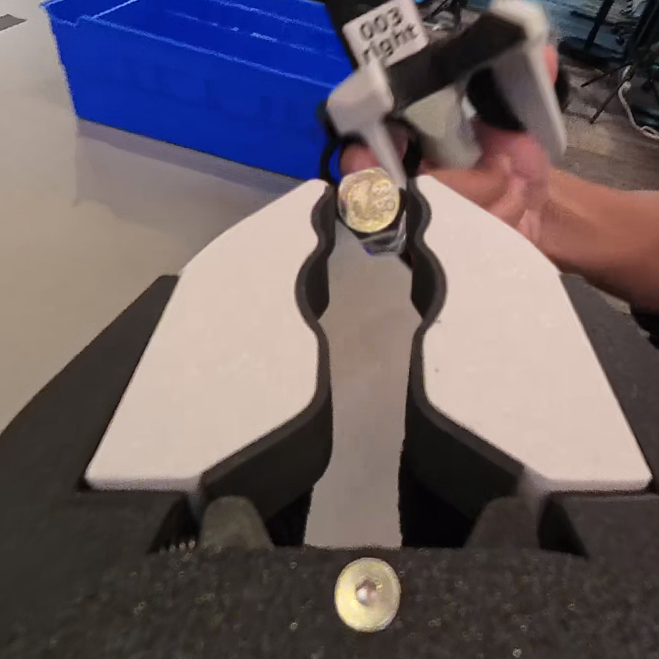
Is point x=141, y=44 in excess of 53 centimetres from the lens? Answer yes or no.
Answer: no
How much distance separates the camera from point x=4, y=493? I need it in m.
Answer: That's 0.070 metres.
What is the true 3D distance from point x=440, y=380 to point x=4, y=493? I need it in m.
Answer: My estimate is 0.054 metres.
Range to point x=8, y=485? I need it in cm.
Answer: It's 7.0 centimetres away.
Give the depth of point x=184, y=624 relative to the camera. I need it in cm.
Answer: It's about 5.5 centimetres away.
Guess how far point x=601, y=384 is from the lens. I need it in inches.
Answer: It's about 2.9 inches away.
